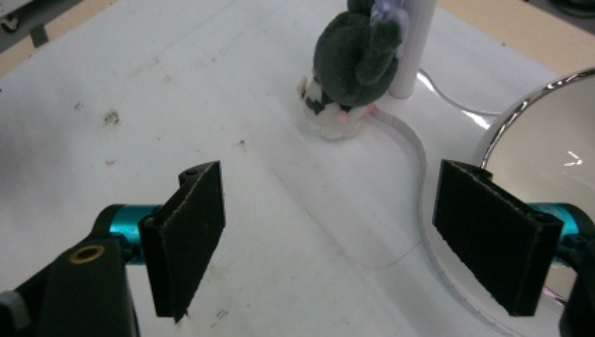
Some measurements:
Looking through the camera, the toy seen at (355, 59) is about 18.3 cm away.
Measured in 3D, the distance from the point at (66, 191) to the toy seen at (355, 59) is 29.5 cm.
By my estimate, the point at (484, 124) is 24.0 cm from the camera.
The point at (350, 188) appears at a camera distance of 24.9 cm.
The point at (242, 235) lies at roughly 24.7 cm from the camera.
